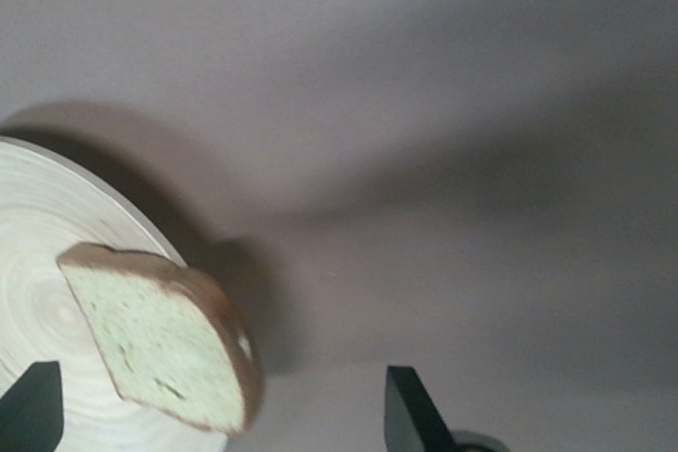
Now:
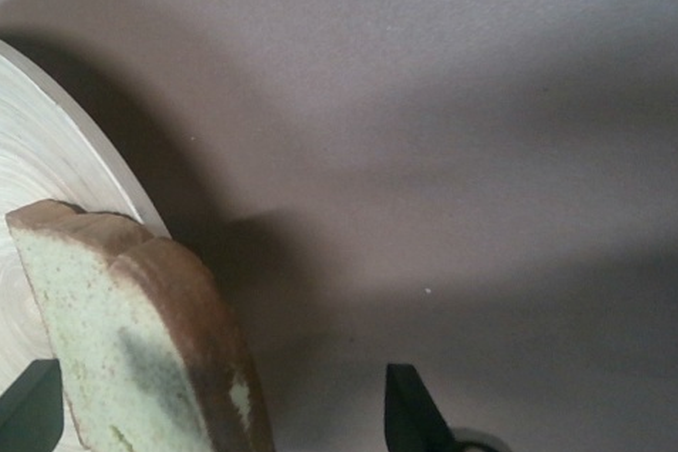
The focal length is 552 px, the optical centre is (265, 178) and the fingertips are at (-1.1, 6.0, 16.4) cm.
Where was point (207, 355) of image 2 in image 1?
[227, 327]
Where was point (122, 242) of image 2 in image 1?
[166, 273]
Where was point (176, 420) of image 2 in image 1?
[210, 363]
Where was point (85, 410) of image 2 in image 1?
[129, 374]
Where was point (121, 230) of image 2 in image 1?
[162, 266]
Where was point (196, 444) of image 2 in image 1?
[224, 372]
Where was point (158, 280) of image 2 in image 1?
[197, 293]
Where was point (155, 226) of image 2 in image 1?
[177, 259]
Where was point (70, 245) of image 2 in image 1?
[128, 276]
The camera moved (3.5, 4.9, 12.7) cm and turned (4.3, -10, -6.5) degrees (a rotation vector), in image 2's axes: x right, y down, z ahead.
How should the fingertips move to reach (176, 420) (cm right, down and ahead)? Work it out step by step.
Match in image 1: (210, 363)
Lens distortion: small
With the camera's turn undone = (210, 363) rotated by (-4.3, 10, 6.5) degrees = (283, 407)
Shift in x = 283 - 176 = 107 px
Pixels from centre = 283 - 265 = 18 px
Depth = (focal length * move right - pixels from centre * move ahead) / shift = (552 * 3.5 - 18 * 12.7) / 107 = (1932 - 228.6) / 107 = 1703.4 / 107 = 15.9 cm
Right of the camera = (x - centre x) * depth / focal length = (176 - 265) * 15.9 / 552 = -2.6 cm
Down from the camera = (y - centre y) * depth / focal length = (420 - 178) * 15.9 / 552 = 7.0 cm
Offset = (right, down, depth) - fingertips = (-2.6, 7.0, 15.9) - (-1.1, 6.0, 16.4) = (-1.5, 1.0, -0.5) cm
Between the fingers? yes
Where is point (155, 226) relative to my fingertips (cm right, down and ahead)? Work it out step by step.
Match in image 1: (177, 259)
Lens distortion: small
With the camera's turn undone = (177, 259) rotated by (-4.3, 10, 6.5) degrees = (262, 295)
Shift in x = 262 - 155 = 107 px
Pixels from centre = 262 - 265 = -3 px
Depth = (focal length * move right - pixels from centre * move ahead) / shift = (552 * 3.5 - (-3) * 12.7) / 107 = (1932 - (-38.1)) / 107 = 1970.1 / 107 = 18.4 cm
Right of the camera = (x - centre x) * depth / focal length = (155 - 265) * 18.4 / 552 = -3.7 cm
Down from the camera = (y - centre y) * depth / focal length = (226 - 178) * 18.4 / 552 = 1.6 cm
Offset = (right, down, depth) - fingertips = (-3.7, 1.6, 18.4) - (-1.1, 6.0, 16.4) = (-2.6, -4.4, 2.0) cm
Between the fingers? no
